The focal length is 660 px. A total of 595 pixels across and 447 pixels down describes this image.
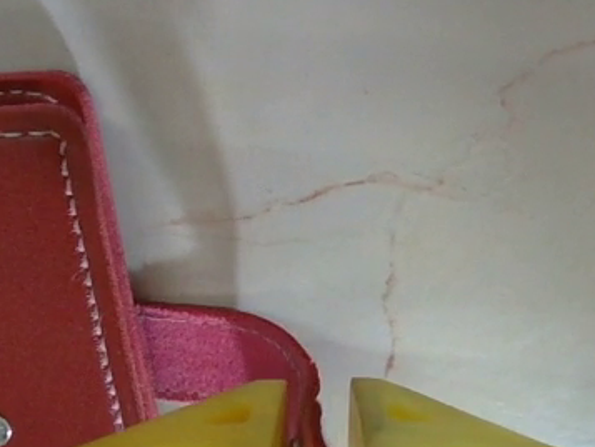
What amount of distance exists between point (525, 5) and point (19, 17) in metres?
0.07

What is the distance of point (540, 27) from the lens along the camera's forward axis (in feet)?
0.27

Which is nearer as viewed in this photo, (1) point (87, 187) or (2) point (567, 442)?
(1) point (87, 187)

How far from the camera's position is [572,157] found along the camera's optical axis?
0.300 feet

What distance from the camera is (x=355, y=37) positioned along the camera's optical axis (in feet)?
0.29

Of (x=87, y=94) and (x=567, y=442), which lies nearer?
(x=87, y=94)

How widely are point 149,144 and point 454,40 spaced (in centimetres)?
4.7

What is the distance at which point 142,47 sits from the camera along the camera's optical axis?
0.300 ft

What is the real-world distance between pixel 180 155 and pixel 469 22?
1.81 inches

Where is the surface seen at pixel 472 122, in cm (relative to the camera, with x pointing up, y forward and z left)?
(1.4, 9.1, -2.5)

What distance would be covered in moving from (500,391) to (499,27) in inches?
2.48

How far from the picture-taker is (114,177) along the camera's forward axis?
0.336 feet

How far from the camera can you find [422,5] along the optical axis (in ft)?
0.28

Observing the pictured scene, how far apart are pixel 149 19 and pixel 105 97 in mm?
14

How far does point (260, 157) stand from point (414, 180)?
2.3 cm

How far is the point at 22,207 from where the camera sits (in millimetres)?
89

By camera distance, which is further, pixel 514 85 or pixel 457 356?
pixel 457 356

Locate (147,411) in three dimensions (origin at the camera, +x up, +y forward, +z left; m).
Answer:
(-0.030, 0.110, 0.024)

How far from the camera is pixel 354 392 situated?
0.09 meters

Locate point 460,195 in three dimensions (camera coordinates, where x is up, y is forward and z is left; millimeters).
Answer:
(4, 97, -24)

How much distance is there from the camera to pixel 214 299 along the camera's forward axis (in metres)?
0.11
